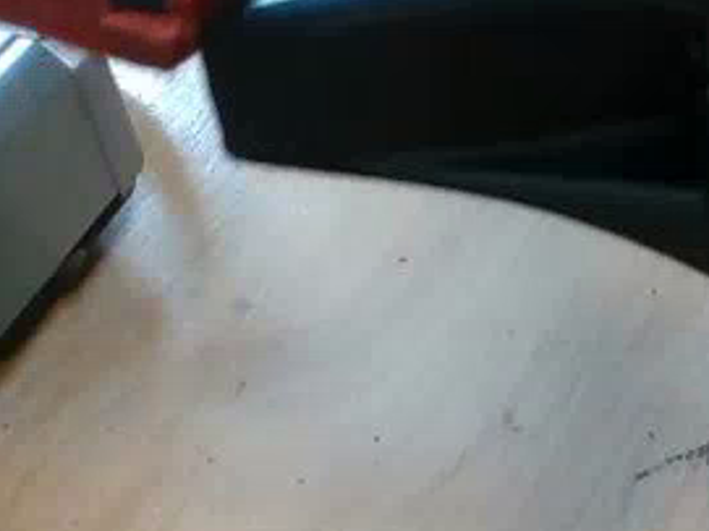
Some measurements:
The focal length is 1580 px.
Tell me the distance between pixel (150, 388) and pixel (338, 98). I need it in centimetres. approximately 17.1 centimetres
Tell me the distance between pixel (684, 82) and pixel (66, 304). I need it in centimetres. approximately 22.2 centimetres
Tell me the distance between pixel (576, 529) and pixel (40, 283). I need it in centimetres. approximately 13.0 centimetres
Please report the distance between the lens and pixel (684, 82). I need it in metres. approximately 0.185 metres
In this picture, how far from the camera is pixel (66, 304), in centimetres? approximately 37.7 centimetres
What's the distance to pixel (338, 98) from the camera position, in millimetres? approximately 198 millimetres
